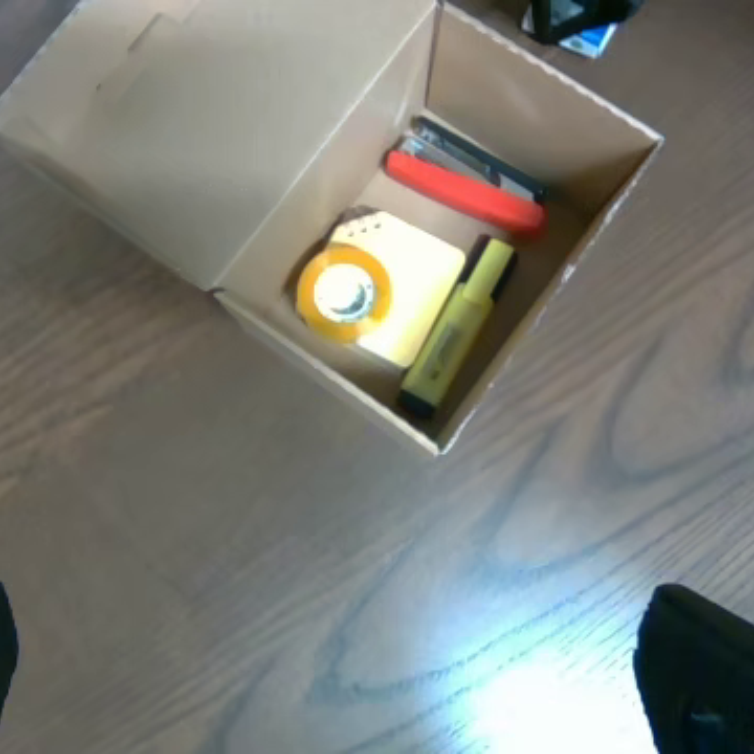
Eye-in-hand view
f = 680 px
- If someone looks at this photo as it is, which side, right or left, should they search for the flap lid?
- Left.
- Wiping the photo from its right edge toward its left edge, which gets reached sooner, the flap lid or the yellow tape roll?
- The yellow tape roll.
